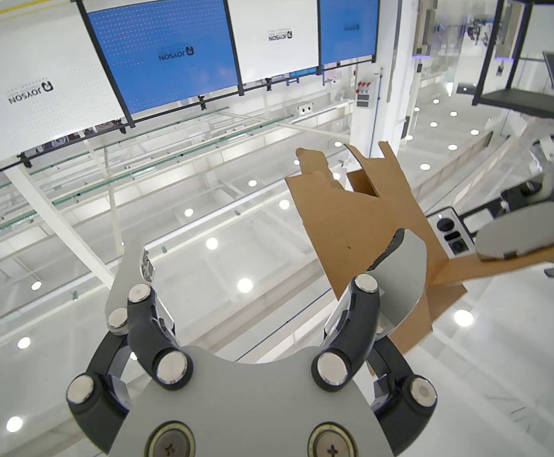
**Which is farther from the spot the photo was taken from, the point at x=43, y=101 or the point at x=78, y=444? Reply in plain English.**
In this photo, of the point at x=43, y=101 and the point at x=78, y=444, the more distant one is the point at x=78, y=444.

